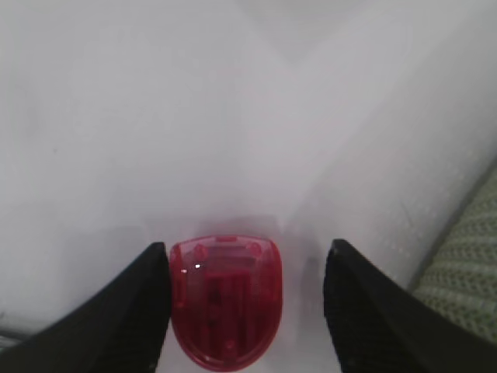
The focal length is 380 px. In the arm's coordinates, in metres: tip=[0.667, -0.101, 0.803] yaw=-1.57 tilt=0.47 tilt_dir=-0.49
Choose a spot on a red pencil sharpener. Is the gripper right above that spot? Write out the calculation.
Red pencil sharpener: pixel (226, 299)
Where the gripper would land: (243, 249)
Offset right in the picture ≈ -0.006 m
Offset up in the picture ≈ -0.016 m
Picture right, in the arm's axes = (cos(yaw), sin(yaw)) = (cos(-1.57), sin(-1.57)) = (0.001, -1.000)
Picture up, in the arm's axes = (-sin(yaw), cos(yaw)) = (1.000, 0.001)
Move = offset right × picture right + offset up × picture up = -0.006 × (0.001, -1.000) + (-0.016) × (1.000, 0.001) = (-0.016, 0.006) m
New position = tip + move = (0.667, -0.101) + (-0.016, 0.006) = (0.651, -0.095) m
Length of the move = √((-0.016)² + 0.006²) = 0.017 m
Lined up (within 0.02 m)? 0.017 < 0.02, so yes
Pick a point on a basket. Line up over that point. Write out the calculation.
Basket: pixel (463, 287)
Where the gripper would land: (243, 249)
Offset right in the picture ≈ 0.066 m
Offset up in the picture ≈ -0.012 m
Picture right, in the arm's axes = (cos(yaw), sin(yaw)) = (cos(-1.57), sin(-1.57)) = (0.001, -1.000)
Picture up, in the arm's axes = (-sin(yaw), cos(yaw)) = (1.000, 0.001)
Move = offset right × picture right + offset up × picture up = 0.066 × (0.001, -1.000) + (-0.012) × (1.000, 0.001) = (-0.012, -0.066) m
New position = tip + move = (0.667, -0.101) + (-0.012, -0.066) = (0.655, -0.167) m
Length of the move = √((-0.012)² + (-0.066)²) = 0.067 m
Already lined up (within 0.02 m)? 0.067 ≥ 0.02, so no
